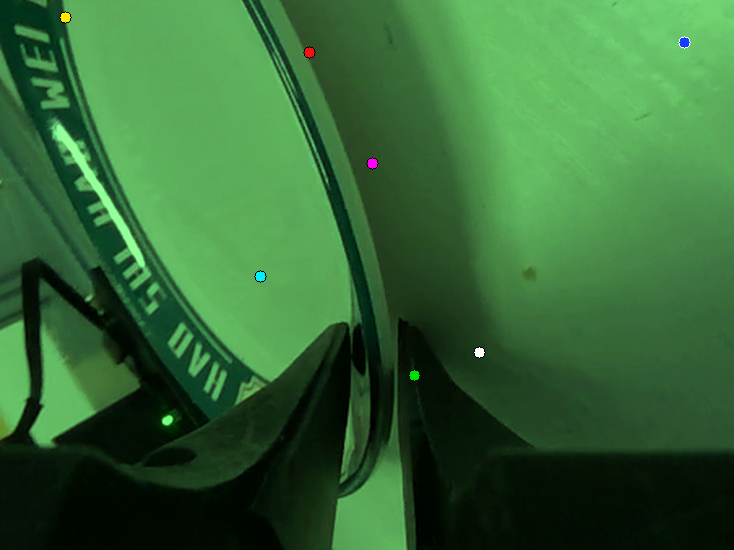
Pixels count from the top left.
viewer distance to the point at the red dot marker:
123 millimeters
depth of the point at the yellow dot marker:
194 millimeters
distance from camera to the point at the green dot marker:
107 millimeters
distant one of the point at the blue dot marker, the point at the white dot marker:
the point at the white dot marker
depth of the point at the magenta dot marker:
124 millimeters
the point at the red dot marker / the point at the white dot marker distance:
67 millimeters
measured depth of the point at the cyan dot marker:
187 millimeters
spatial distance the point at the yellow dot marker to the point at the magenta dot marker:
128 millimeters
